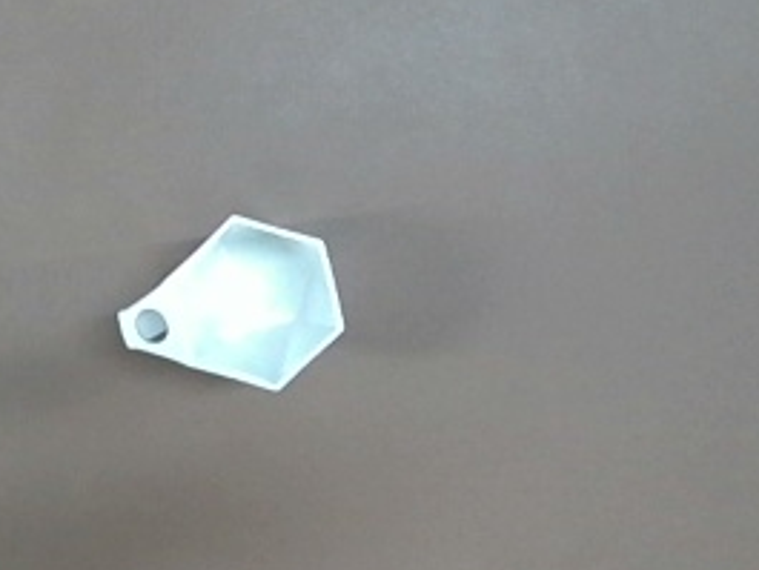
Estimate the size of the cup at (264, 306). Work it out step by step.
True size: about 9.9 cm
Endpoints: (164, 278), (340, 328)
Size in the image = sqrt((340 - 164)^2 + (328 - 278)^2) = 183 px
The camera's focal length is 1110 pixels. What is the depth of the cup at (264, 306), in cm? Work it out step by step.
Depth = focal length * true size / size in the image = 1110 * 9.9 / 183 = 60.0 cm
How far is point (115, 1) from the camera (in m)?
0.608
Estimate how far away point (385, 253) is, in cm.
62.7
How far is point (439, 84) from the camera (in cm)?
61.1
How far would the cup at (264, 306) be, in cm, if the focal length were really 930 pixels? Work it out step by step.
Depth = focal length * true size / size in the image = 930 * 9.9 / 183 = 50.3 cm
